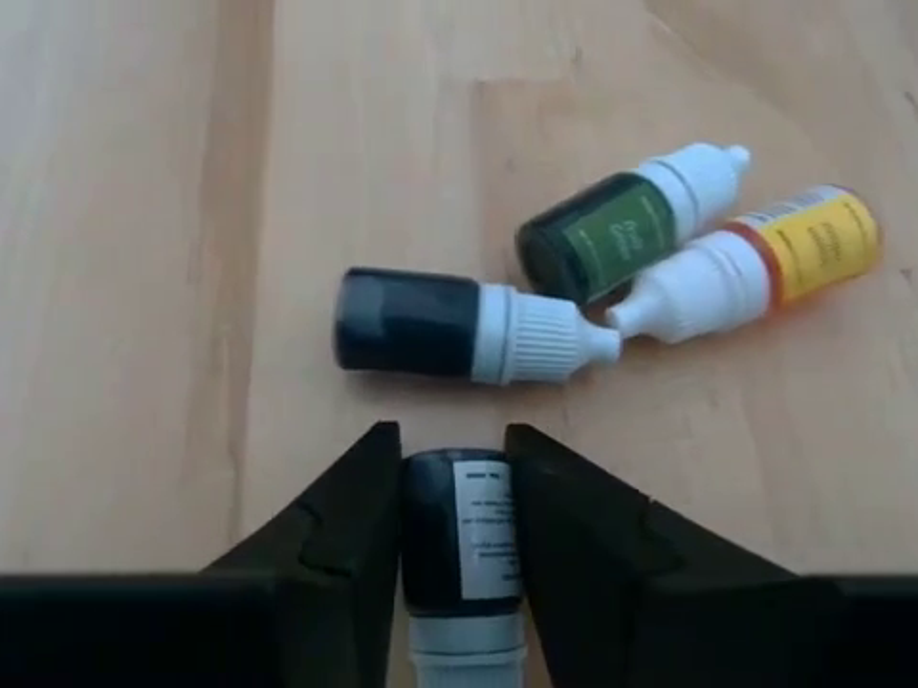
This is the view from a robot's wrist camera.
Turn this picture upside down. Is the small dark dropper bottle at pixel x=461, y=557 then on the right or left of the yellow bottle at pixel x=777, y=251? right
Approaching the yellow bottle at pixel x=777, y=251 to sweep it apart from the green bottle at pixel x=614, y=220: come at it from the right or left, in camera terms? left
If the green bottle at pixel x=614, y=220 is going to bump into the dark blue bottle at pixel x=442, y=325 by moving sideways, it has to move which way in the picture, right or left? left
